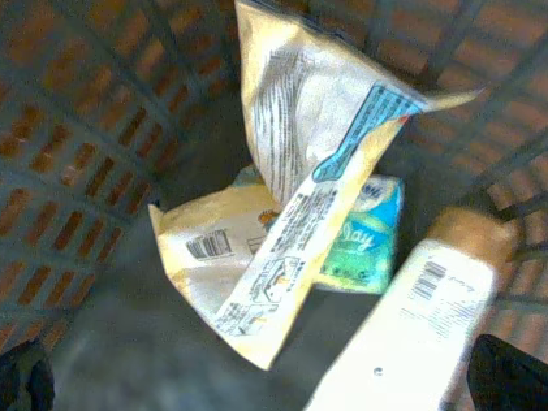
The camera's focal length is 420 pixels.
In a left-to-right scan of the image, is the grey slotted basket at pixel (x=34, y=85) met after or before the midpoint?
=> before
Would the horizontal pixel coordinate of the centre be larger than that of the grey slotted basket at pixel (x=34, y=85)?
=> yes
